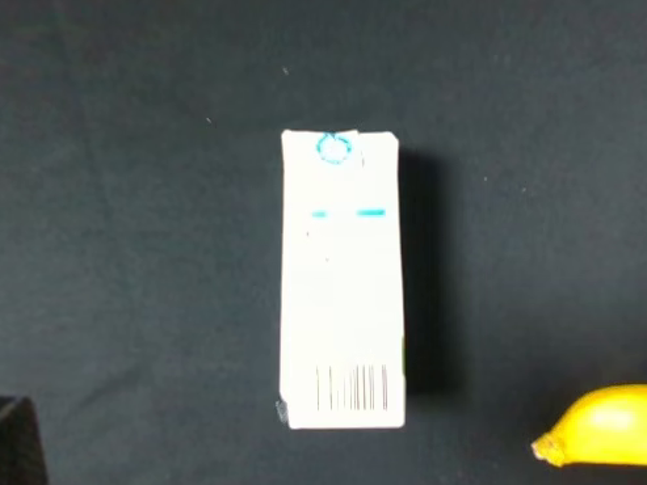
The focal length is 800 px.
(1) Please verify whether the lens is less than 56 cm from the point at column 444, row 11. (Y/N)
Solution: Y
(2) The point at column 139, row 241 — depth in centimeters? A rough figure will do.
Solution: 35
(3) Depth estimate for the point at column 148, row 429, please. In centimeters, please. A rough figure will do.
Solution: 35
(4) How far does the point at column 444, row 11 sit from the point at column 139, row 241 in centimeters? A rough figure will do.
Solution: 16
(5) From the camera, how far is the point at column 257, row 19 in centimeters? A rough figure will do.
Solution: 34
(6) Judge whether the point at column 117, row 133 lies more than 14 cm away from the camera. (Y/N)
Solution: Y
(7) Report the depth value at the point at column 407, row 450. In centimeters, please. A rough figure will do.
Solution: 34
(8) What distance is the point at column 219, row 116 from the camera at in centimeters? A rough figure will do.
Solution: 34
